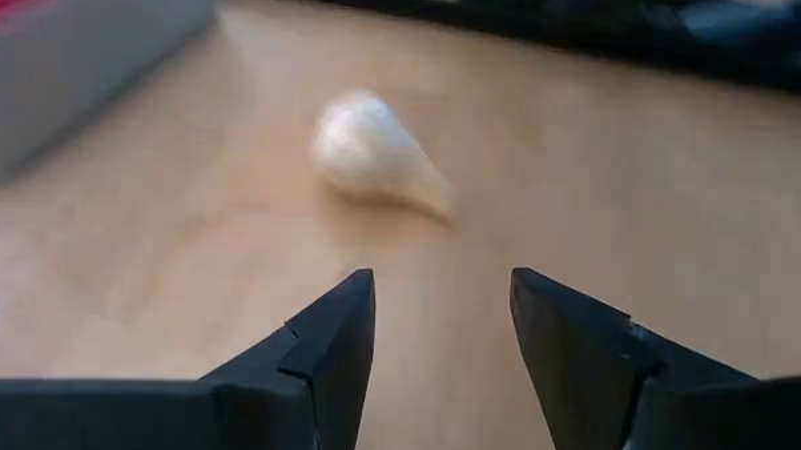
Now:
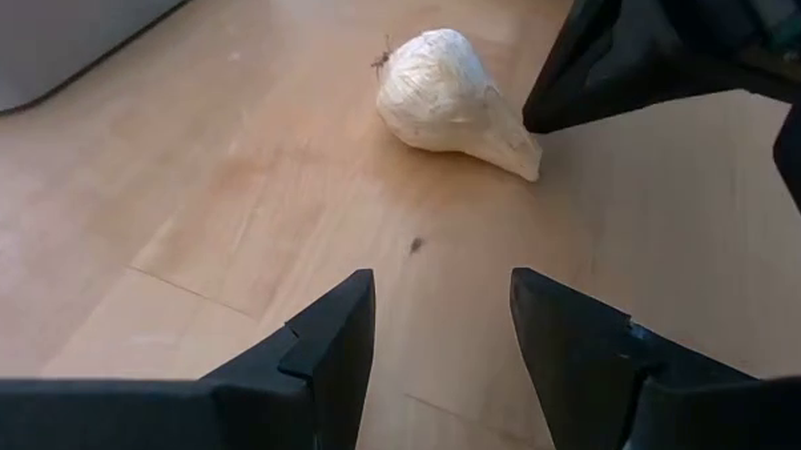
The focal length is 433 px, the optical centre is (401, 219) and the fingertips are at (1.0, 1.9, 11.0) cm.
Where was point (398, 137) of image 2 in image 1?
[333, 186]
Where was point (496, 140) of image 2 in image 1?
[414, 186]
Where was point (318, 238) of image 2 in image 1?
[265, 280]
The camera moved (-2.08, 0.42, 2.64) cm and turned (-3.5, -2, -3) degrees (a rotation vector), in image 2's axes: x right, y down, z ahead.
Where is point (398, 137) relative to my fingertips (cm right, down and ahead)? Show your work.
Same point in image 1: (333, 186)
Lens distortion: small
Corrected for the turn = (333, 186) rotated by (3.5, 2, 3) degrees = (351, 156)
Shift in x = 351 − 398 = -47 px
Pixels from centre = 351 − 401 = -50 px
Depth = (focal length × move right − pixels from centre × move ahead) ÷ shift = (433 × (-2.08) − (-50) × 2.64) ÷ (-47) = (-900.64 − (-132)) ÷ (-47) = -768.64 ÷ (-47) = 16.4 cm
Right of the camera = (x − centre x) × depth ÷ focal length = (398 − 401) × 16.4 ÷ 433 = -0.1 cm
Down from the camera = (y − centre y) × depth ÷ focal length = (137 − 219) × 16.4 ÷ 433 = -3.1 cm
From the fingertips = (right, down, depth) − fingertips = (-0.1, -3.1, 16.4) − (1.0, 1.9, 11.0) = (-1.1, -5.0, 5.4) cm
Between the fingers? no
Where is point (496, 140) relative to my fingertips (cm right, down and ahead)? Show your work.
Same point in image 1: (414, 186)
Lens distortion: small
Corrected for the turn = (414, 186) rotated by (3.5, 2, 3) degrees = (432, 160)
Shift in x = 432 − 496 = -64 px
Pixels from centre = 432 − 401 = 31 px
Depth = (focal length × move right − pixels from centre × move ahead) ÷ shift = (433 × (-2.08) − 31 × 2.64) ÷ (-64) = (-900.64 − 81.84) ÷ (-64) = -982.48 ÷ (-64) = 15.4 cm
Right of the camera = (x − centre x) × depth ÷ focal length = (496 − 401) × 15.4 ÷ 433 = 3.4 cm
Down from the camera = (y − centre y) × depth ÷ focal length = (140 − 219) × 15.4 ÷ 433 = -2.8 cm
From the fingertips = (right, down, depth) − fingertips = (3.4, -2.8, 15.4) − (1.0, 1.9, 11.0) = (2.4, -4.7, 4.4) cm
Between the fingers? no
